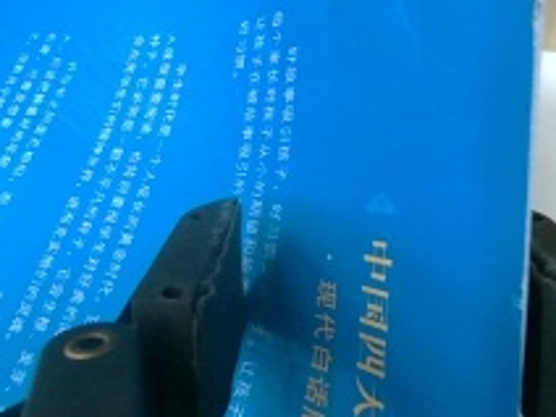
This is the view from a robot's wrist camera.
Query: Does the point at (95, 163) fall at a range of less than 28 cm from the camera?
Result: Yes.
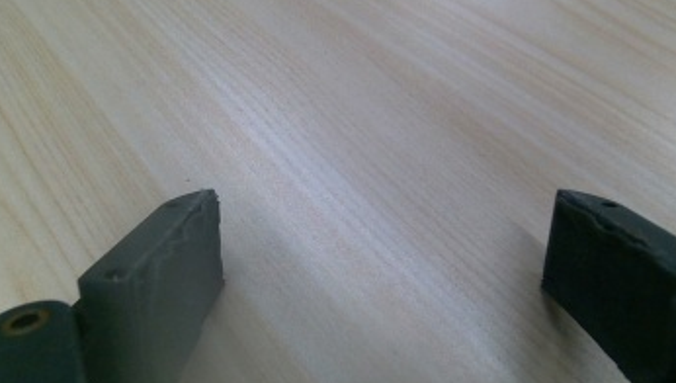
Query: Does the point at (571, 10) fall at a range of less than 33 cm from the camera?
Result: Yes.
